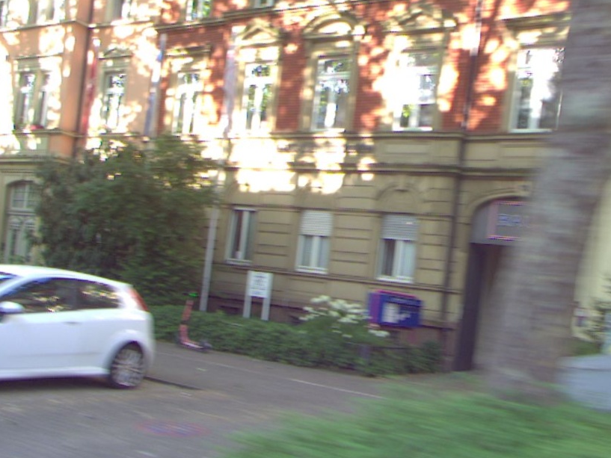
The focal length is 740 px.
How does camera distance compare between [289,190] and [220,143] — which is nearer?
[220,143]

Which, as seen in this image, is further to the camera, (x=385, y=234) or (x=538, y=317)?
(x=385, y=234)

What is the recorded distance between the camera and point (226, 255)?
21.4 metres

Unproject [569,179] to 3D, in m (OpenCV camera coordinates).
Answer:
(1.92, -0.34, 5.33)

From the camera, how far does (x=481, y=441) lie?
4.65 meters

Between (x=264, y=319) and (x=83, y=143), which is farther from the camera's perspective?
(x=83, y=143)

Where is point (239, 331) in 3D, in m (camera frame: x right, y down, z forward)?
(-1.42, 2.17, 16.08)

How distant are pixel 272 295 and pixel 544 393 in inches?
583

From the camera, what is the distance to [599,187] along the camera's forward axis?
5274 mm

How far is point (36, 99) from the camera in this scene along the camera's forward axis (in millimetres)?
26344

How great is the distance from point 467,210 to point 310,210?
440cm

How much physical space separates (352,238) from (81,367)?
10.2 m

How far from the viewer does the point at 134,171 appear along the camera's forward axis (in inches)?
670

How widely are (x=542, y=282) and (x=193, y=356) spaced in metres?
10.6

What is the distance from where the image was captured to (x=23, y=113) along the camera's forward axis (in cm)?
2676

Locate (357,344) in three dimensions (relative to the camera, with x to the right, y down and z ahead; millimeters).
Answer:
(1047, 2235, 14724)

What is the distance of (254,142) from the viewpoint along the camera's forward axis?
21.0 m

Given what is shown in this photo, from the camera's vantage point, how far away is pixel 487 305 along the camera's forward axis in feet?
62.6

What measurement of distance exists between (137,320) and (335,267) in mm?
9272

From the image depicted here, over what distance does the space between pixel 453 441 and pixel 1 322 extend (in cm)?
591

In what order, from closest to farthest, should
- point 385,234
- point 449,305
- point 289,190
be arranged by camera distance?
point 449,305
point 385,234
point 289,190

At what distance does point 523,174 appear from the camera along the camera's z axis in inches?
655

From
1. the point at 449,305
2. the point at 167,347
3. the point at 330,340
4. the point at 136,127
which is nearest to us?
the point at 330,340
